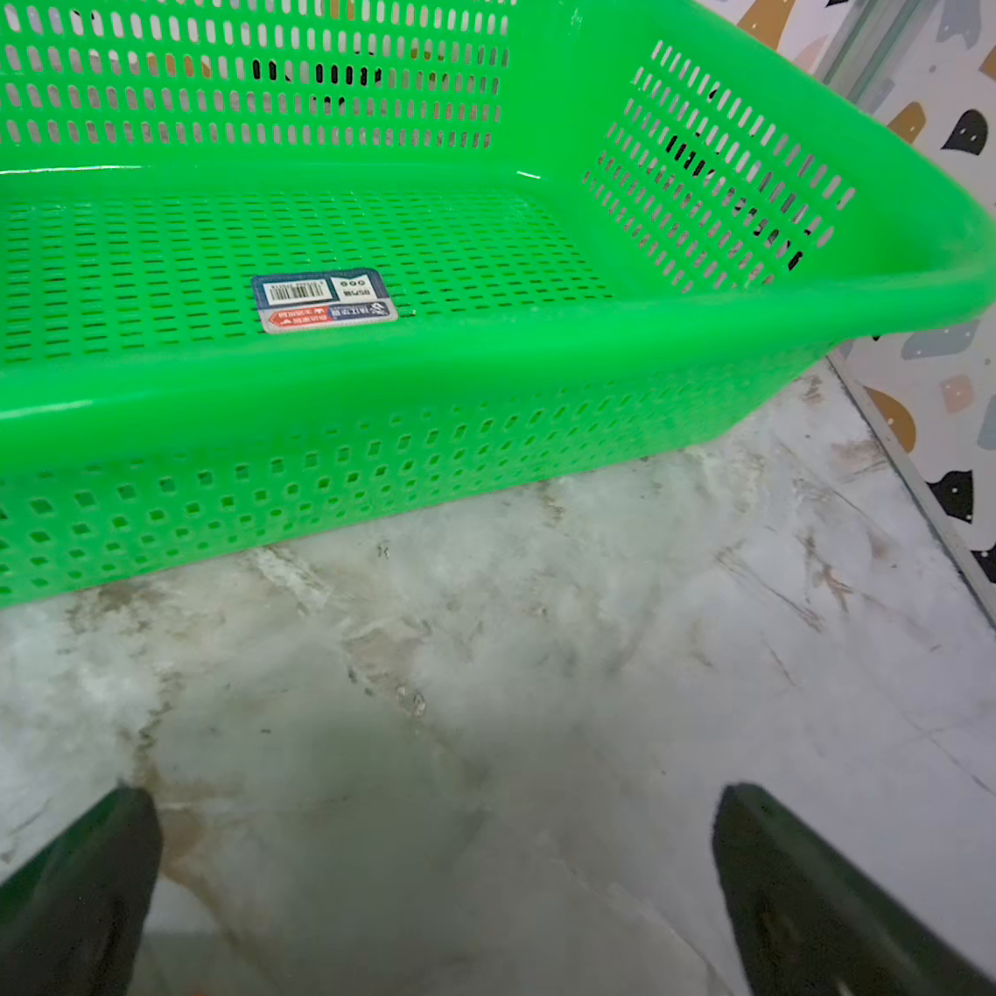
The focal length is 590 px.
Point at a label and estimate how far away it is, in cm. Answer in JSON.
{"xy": [315, 298], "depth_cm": 24.4}
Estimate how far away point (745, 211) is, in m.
0.228
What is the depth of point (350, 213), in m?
0.289
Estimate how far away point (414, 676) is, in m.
0.165
